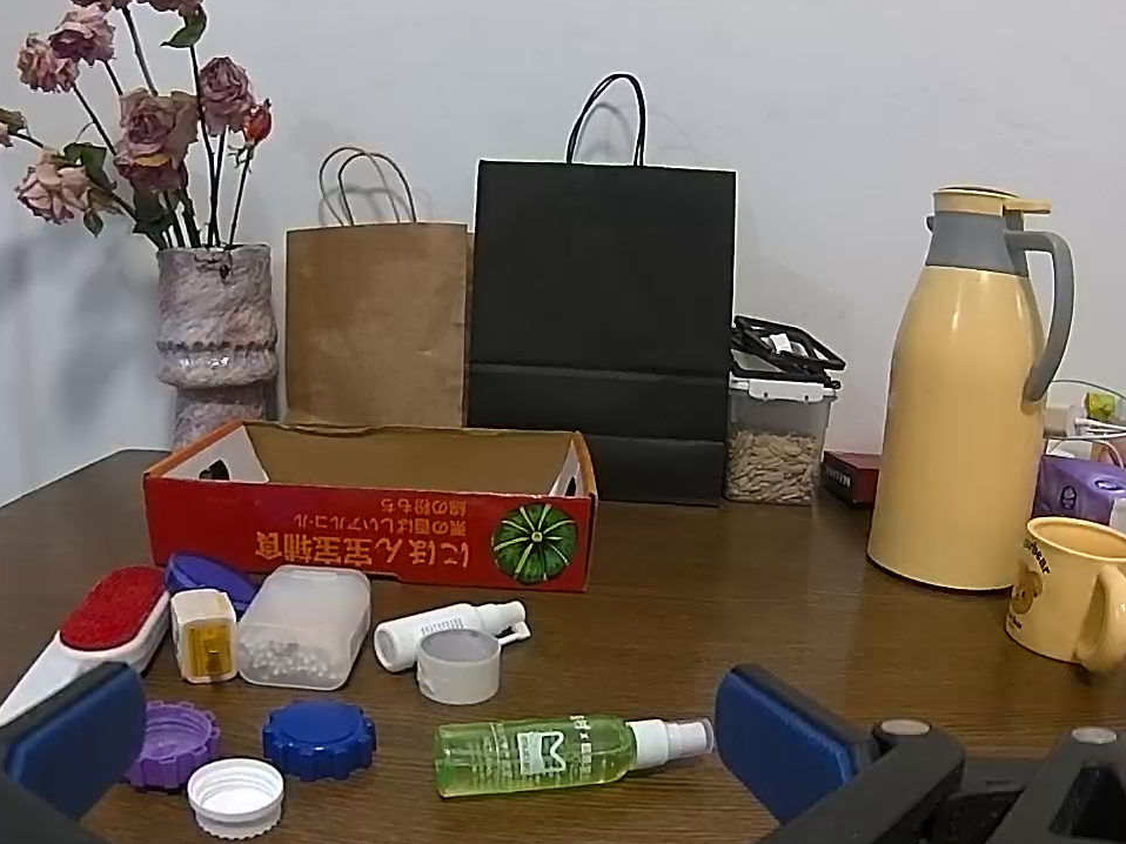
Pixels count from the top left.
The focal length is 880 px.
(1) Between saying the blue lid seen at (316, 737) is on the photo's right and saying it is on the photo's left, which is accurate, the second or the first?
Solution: the second
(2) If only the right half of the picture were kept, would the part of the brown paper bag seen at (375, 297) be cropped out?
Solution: yes
